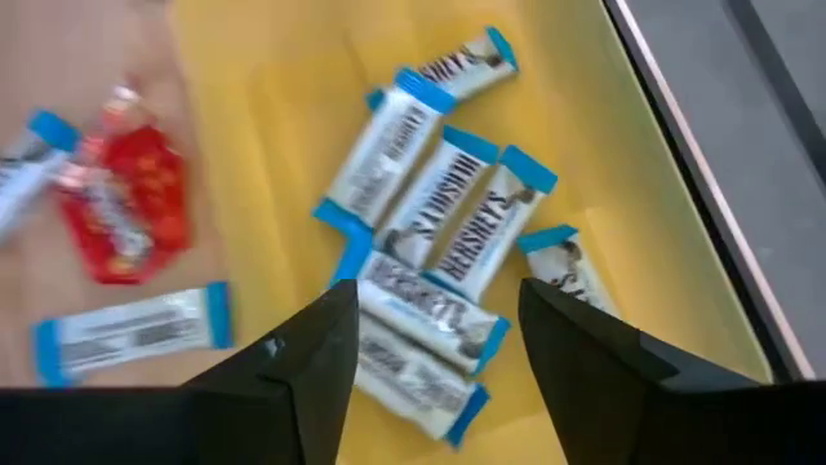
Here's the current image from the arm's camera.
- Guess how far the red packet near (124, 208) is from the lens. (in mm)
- about 219 millimeters
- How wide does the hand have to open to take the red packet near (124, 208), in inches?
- about 2.5 inches
